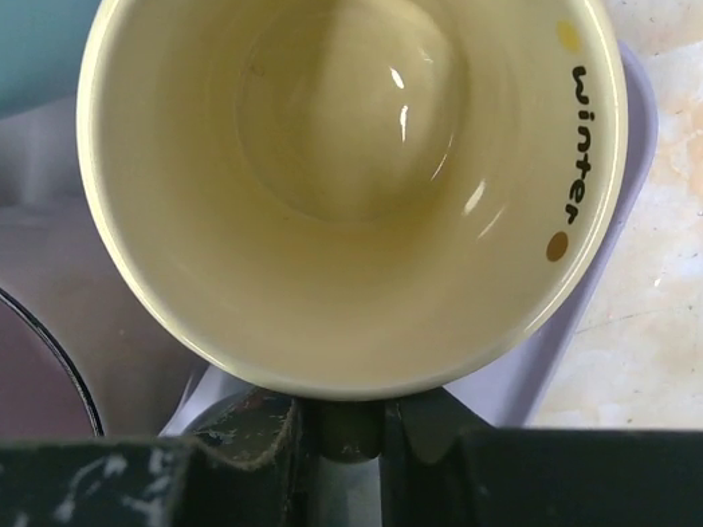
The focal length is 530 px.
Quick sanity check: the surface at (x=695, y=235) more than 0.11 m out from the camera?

Yes

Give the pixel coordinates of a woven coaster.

This image doesn't seem to have a woven coaster in it.

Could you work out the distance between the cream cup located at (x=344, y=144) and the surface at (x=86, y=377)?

That's roughly 0.084 m.

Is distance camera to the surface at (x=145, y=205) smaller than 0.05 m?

No

